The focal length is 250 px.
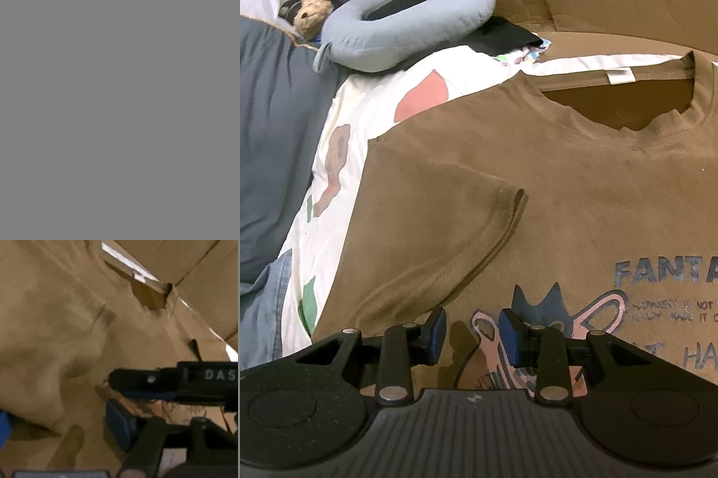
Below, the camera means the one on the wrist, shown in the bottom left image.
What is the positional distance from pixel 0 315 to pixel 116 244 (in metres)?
0.43

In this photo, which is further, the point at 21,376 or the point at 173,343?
the point at 173,343

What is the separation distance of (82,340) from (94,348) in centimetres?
1.4

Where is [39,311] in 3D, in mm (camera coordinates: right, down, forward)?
(-67, -40, 199)

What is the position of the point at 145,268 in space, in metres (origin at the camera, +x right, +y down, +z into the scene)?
(0.070, -0.209, 0.558)

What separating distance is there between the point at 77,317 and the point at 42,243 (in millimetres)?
99

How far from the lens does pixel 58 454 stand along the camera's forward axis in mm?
152

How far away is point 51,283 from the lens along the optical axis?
8.94 inches

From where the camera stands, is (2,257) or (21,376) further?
(2,257)

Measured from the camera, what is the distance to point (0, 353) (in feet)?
0.49

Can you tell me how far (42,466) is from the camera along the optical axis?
0.458 ft

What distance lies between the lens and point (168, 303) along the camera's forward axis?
0.43 meters

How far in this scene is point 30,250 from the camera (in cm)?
22.1

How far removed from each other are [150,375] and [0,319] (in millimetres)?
119

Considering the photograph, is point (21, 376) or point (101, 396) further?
point (101, 396)

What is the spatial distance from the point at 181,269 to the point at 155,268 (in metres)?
0.06

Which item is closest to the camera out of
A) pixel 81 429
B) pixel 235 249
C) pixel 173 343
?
pixel 81 429

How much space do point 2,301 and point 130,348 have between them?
15.0 centimetres

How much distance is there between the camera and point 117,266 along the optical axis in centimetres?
36.9

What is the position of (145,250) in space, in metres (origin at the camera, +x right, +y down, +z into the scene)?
(0.072, -0.247, 0.532)

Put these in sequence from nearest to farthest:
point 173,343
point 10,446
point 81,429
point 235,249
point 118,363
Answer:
point 10,446, point 81,429, point 118,363, point 173,343, point 235,249

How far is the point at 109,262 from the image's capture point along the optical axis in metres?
0.36

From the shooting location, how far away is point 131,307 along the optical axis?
0.33m
